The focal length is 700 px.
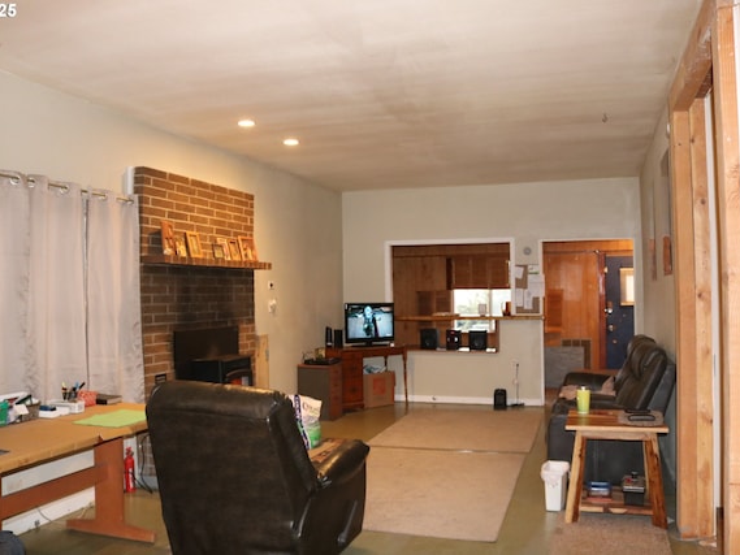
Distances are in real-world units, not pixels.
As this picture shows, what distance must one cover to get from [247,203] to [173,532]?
12.5 feet

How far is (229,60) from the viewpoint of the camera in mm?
3990

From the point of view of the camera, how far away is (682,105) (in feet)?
12.5

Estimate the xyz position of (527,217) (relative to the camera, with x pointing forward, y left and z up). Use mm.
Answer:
(8561, -1918, 729)

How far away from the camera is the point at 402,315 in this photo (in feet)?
32.6

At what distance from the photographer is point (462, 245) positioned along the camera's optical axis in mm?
9213

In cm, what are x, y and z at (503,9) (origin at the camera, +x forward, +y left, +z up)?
(332, -63, 127)

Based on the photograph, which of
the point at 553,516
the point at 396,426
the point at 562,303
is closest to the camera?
the point at 553,516

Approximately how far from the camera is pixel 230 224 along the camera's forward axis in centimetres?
624

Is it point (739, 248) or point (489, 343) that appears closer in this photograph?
point (739, 248)

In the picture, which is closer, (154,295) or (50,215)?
(50,215)

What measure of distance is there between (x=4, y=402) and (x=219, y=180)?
3094 mm

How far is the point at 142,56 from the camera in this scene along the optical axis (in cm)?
391

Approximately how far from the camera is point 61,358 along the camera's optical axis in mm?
4427

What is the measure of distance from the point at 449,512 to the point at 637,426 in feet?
4.19

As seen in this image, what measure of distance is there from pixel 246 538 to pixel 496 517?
1.80 m

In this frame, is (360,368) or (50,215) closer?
(50,215)

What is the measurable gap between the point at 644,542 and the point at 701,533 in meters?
0.31

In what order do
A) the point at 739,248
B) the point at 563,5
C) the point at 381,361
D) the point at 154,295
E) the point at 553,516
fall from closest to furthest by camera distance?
the point at 739,248 < the point at 563,5 < the point at 553,516 < the point at 154,295 < the point at 381,361

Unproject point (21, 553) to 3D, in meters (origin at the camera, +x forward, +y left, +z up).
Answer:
(3.18, 1.57, -1.24)

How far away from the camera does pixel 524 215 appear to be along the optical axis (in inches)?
337

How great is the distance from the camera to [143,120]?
5285mm

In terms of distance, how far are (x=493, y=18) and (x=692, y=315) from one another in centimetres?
186
